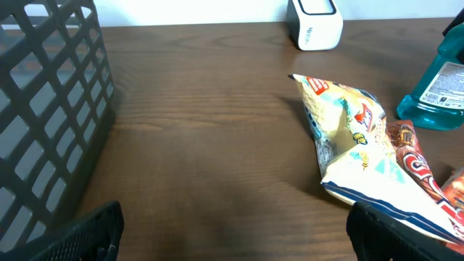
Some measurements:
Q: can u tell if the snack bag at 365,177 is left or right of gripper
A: right
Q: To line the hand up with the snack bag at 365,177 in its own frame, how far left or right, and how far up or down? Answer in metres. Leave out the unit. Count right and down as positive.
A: +0.10, +0.04
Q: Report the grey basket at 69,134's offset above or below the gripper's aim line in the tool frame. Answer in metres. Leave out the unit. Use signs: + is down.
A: +0.02
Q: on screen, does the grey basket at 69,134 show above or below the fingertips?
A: above
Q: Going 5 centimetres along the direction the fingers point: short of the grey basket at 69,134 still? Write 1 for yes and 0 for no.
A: 1
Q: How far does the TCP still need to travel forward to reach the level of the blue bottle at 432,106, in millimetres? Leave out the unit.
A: 213
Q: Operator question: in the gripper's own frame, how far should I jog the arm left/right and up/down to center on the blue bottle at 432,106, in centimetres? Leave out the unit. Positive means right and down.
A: +26, +3
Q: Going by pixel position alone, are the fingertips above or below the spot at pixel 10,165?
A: below
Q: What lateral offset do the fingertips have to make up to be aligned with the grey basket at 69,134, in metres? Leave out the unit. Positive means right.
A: -0.15
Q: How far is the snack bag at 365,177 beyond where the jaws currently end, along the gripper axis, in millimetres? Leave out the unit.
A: 78
